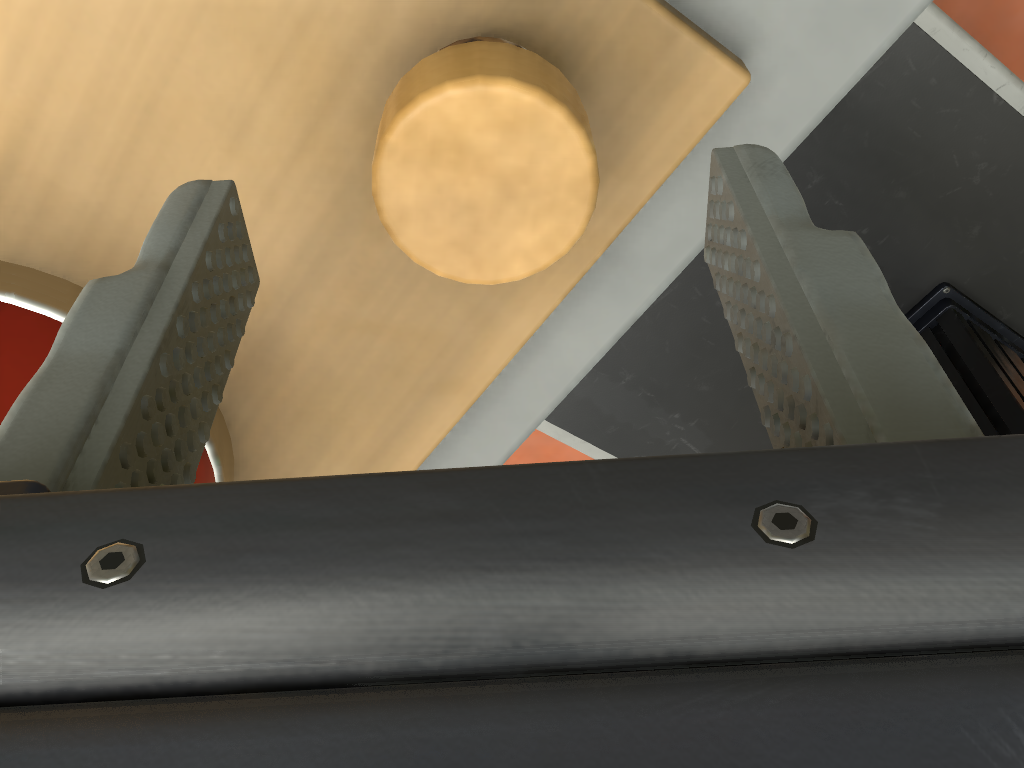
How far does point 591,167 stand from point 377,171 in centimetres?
3.7

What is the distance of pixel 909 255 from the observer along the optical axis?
2.651ft

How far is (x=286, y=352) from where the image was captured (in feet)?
0.778

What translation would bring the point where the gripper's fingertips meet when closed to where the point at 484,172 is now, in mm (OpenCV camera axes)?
(1, -8, 5)

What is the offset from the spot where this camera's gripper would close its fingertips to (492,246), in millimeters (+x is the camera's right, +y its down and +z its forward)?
(2, 3, 14)

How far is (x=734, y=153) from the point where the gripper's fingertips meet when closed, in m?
0.043

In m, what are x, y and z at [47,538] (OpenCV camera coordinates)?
(-0.036, 0.012, 0.076)

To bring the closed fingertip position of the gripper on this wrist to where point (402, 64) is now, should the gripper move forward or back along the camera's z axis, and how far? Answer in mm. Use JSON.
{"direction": "forward", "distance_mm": 33}

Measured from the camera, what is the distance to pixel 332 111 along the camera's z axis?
20.0 cm

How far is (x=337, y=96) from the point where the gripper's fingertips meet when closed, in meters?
0.057

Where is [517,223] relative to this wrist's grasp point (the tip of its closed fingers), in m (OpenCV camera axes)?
(0.007, -0.001, 0.011)

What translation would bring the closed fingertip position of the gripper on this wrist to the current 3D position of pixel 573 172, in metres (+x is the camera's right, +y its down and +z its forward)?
(0.016, -0.009, 0.005)

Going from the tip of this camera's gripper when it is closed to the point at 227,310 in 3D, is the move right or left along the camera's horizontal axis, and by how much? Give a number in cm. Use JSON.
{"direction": "left", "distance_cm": 3.7}

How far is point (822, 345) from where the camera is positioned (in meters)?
0.111

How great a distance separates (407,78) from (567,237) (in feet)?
0.130

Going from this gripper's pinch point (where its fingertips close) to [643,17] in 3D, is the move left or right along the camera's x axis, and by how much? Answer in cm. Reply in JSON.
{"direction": "right", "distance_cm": 3.2}

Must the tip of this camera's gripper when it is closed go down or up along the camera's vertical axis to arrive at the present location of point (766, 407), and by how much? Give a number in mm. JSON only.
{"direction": "down", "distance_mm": 31}

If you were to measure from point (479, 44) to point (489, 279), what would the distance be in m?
0.041

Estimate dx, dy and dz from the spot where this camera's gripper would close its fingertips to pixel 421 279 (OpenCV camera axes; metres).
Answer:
(-0.015, 0.003, 0.064)

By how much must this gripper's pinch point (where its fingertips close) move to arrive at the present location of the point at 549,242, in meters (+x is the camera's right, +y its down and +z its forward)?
(0.013, 0.002, 0.014)
